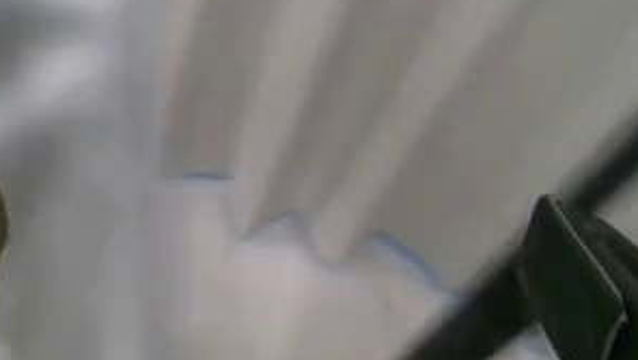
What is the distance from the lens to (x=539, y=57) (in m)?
0.993

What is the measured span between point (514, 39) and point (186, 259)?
0.624 m

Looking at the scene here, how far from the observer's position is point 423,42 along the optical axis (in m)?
0.972

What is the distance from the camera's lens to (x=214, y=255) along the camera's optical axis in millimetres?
1235

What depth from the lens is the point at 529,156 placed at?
1.107 meters

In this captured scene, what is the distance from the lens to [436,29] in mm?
961

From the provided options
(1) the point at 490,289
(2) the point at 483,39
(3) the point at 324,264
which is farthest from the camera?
(3) the point at 324,264

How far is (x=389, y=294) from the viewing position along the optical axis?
1321mm

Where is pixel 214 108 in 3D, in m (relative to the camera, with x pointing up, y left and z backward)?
(0.120, 0.178, -1.176)

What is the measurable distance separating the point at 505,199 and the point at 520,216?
3.7 cm

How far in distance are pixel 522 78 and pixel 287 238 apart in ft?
1.664

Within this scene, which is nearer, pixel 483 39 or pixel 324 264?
pixel 483 39

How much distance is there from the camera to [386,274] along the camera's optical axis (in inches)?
53.13

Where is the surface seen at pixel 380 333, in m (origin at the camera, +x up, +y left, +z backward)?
(-0.272, -0.107, -1.256)

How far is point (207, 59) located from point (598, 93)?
556 millimetres

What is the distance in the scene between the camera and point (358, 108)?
1.061 metres

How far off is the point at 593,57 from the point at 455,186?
0.989 ft

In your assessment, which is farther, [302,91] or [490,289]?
[302,91]

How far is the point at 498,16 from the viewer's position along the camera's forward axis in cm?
95.0

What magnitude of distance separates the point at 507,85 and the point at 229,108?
1.423 feet

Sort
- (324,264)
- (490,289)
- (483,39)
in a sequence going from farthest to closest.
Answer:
1. (324,264)
2. (483,39)
3. (490,289)

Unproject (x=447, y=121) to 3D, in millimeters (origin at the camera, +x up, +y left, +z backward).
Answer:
(85, -185, -1081)
